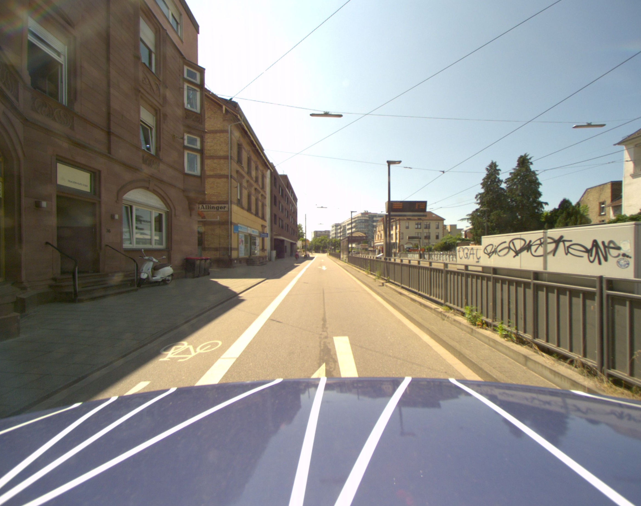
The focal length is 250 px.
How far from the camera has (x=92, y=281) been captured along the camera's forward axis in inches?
308

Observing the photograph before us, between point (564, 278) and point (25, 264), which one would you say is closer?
point (564, 278)

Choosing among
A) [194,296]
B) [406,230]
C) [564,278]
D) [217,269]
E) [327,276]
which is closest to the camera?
[564,278]

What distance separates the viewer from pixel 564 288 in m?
2.58

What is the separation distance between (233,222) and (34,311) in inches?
590

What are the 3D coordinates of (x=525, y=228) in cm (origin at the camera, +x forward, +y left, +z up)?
(3859, -3200, 387)

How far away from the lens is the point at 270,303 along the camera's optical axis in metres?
8.04

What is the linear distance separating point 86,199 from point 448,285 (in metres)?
10.4

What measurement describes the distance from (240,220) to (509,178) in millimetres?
44288

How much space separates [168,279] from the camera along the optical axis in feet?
33.6

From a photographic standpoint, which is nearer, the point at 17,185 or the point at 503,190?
the point at 17,185

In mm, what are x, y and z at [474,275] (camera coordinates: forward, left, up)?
(4056, -2509, -368)

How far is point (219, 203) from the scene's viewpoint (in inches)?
799

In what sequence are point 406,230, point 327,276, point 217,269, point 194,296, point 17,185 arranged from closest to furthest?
point 17,185
point 194,296
point 327,276
point 217,269
point 406,230

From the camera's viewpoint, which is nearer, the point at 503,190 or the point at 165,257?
the point at 165,257

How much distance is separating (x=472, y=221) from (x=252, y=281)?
139 feet

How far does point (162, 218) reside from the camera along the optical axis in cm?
1182

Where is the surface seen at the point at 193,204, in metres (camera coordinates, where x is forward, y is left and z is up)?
(13.70, 6.89, 2.60)

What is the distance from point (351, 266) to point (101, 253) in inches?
608

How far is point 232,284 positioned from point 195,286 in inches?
62.4

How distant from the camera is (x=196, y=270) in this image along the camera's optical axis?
12833 mm

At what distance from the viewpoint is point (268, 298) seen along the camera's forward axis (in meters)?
8.96

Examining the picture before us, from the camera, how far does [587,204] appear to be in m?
43.2
